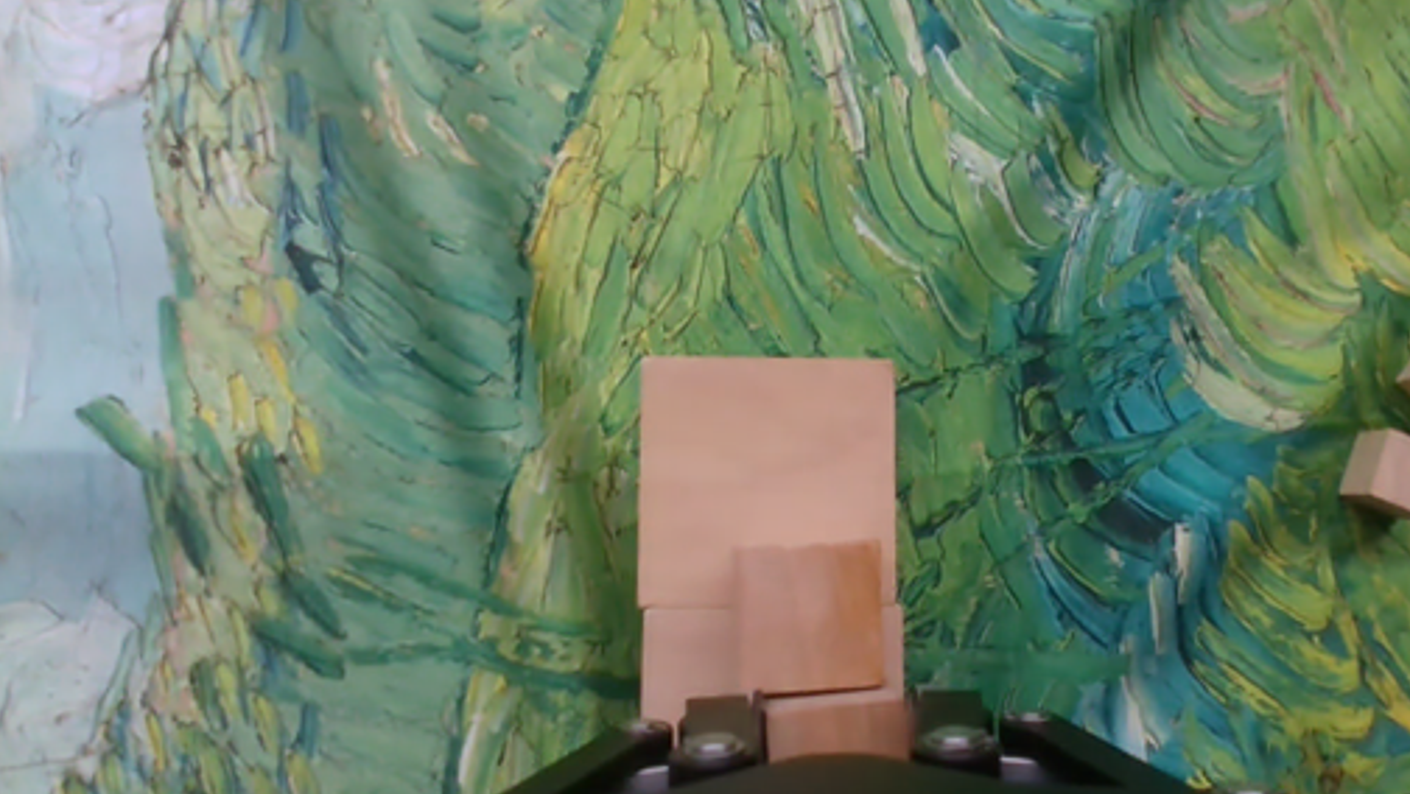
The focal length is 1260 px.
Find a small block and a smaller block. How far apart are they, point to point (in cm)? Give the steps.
Small block: at (807, 588), depth ≈ 26.9 cm
Smaller block: at (1397, 471), depth ≈ 35.4 cm
Gap in the image plane ≈ 16.3 cm
Depth gap = 35.4 - 26.9 = 8.5 cm
Distance = √(gap in the image plane² + depth gap²) = √(16.3² + 8.5²) = 18.4 cm
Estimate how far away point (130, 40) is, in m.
0.352
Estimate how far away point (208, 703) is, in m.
0.337
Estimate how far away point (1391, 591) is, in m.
0.368
